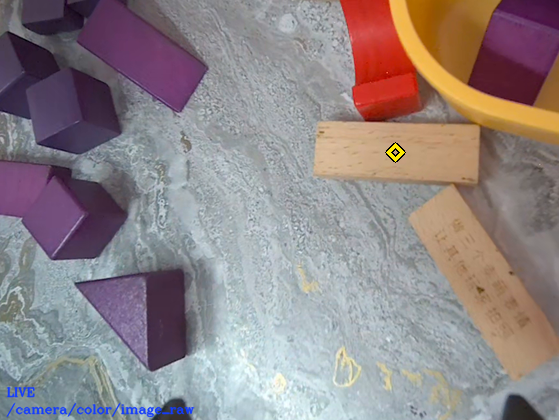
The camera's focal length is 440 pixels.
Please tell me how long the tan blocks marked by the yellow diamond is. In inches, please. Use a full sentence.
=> In the real world, the longest dimension of the tan blocks marked by the yellow diamond is about 2.9 inches.
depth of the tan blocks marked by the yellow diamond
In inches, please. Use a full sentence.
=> The tan blocks marked by the yellow diamond is at a depth of 7.8 inches.
